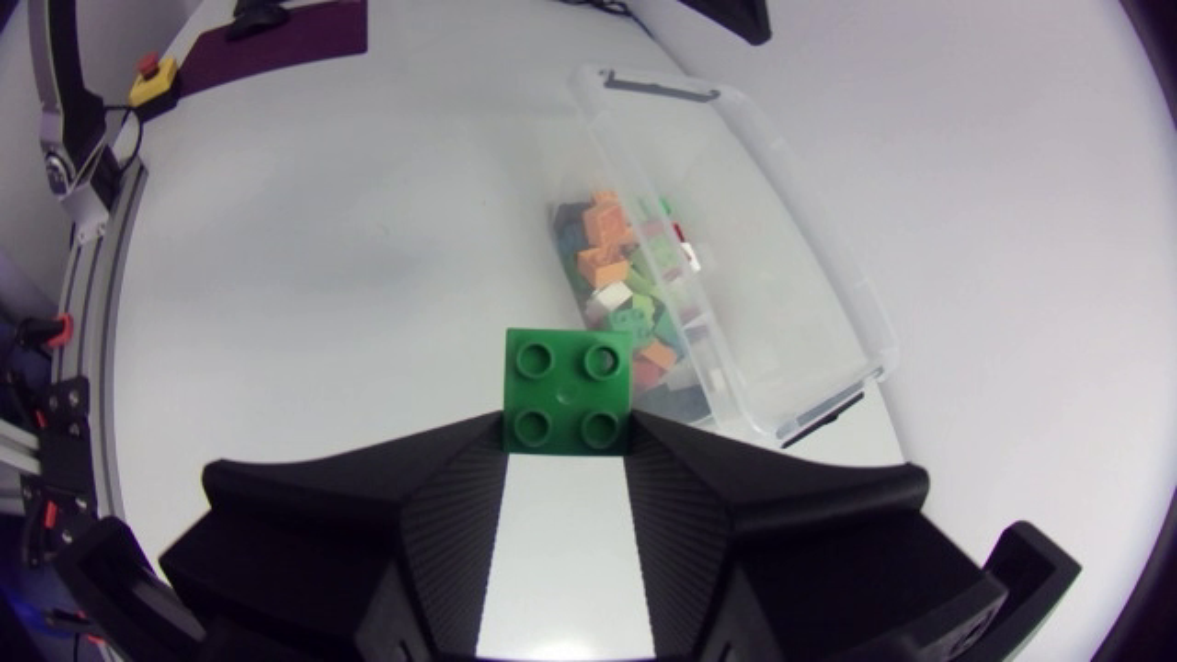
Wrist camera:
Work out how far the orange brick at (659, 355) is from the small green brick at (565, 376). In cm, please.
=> Measured point to point, the orange brick at (659, 355) and the small green brick at (565, 376) are 16.8 centimeters apart.
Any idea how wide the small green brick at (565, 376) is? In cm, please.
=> Measured across, the small green brick at (565, 376) comes to 3.0 centimeters.
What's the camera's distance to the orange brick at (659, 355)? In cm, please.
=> The orange brick at (659, 355) appears at a camera distance of 25.6 centimeters.
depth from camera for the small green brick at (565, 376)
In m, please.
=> Along the camera's viewing axis, the small green brick at (565, 376) is 0.098 meters out.
